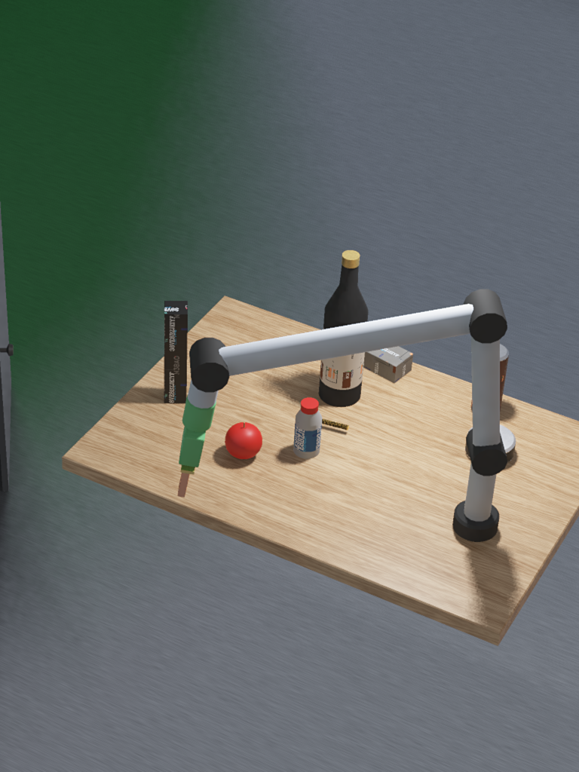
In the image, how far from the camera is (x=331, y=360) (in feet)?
10.365

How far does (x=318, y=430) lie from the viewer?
307.1 centimetres

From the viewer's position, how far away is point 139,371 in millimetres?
4595

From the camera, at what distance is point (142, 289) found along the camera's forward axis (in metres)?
4.878

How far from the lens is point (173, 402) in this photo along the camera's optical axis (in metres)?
3.200

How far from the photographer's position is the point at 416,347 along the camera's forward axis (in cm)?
472.8

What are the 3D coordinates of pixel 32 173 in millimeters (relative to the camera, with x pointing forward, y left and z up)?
(5314, 758, 627)

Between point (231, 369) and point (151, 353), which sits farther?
point (151, 353)

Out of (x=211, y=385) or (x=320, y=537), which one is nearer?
(x=211, y=385)

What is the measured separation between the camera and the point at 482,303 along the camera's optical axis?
105.87 inches

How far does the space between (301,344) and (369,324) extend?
10.7cm

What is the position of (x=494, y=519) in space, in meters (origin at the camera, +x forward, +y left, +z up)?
(2.948, -0.335, -0.218)

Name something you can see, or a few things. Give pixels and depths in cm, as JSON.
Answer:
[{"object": "bottle", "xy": [338, 313], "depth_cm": 309.9}]

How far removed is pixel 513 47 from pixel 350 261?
3229mm

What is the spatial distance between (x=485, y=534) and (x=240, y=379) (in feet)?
1.899

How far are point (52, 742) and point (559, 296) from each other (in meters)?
2.029

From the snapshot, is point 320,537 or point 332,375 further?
point 332,375

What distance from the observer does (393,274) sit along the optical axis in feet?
16.371
